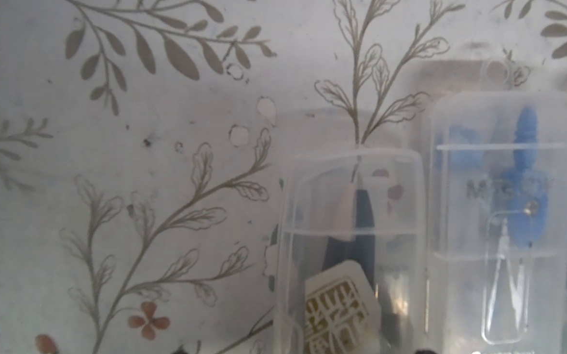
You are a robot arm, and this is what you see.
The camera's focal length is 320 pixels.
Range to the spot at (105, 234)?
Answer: 10.7 centimeters
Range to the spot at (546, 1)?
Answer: 9.8 centimeters
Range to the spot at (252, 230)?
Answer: 10.6 centimeters
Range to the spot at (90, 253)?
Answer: 10.8 centimeters
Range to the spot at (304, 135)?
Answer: 10.3 centimeters
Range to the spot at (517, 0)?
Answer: 9.8 centimeters
